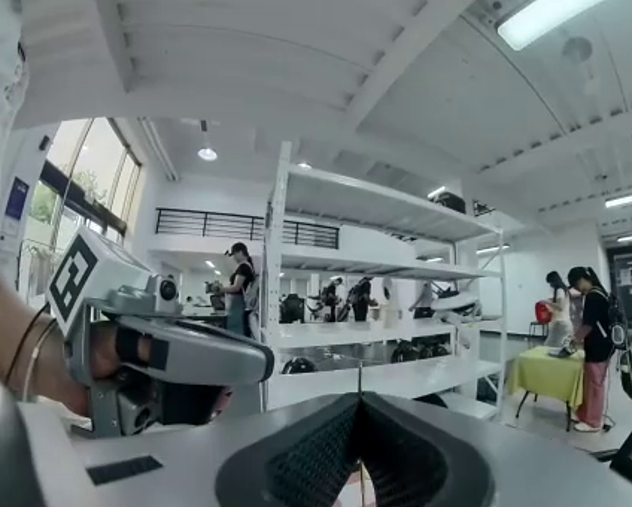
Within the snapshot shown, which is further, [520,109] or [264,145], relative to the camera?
[264,145]

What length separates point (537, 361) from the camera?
1.286 meters

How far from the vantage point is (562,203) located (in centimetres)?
253.4

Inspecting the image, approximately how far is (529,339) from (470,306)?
437.3 cm

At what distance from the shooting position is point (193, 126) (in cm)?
509.0

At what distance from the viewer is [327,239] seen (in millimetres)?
7458

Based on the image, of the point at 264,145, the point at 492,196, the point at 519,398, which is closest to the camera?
the point at 519,398

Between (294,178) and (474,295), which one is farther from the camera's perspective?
(474,295)

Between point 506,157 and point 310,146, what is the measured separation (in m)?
4.642

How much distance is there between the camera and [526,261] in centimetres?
388.2

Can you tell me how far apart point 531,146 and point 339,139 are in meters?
2.187

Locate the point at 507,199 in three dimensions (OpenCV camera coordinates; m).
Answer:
(2.921, -0.963, 2.752)

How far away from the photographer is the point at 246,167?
695.9cm

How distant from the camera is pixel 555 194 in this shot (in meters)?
2.393

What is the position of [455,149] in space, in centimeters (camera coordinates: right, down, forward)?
(155.8, -126.8, 224.0)

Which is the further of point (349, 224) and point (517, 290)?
point (517, 290)

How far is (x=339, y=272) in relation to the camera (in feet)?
5.777

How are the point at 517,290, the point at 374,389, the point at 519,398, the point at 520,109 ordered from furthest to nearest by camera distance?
the point at 517,290
the point at 519,398
the point at 520,109
the point at 374,389

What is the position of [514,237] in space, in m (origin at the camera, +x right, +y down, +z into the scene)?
(4.782, -0.542, 4.238)

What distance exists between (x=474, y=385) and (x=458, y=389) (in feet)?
0.651

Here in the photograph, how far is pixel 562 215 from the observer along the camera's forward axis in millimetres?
2682

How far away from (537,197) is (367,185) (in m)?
3.616

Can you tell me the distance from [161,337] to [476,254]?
107.16 inches
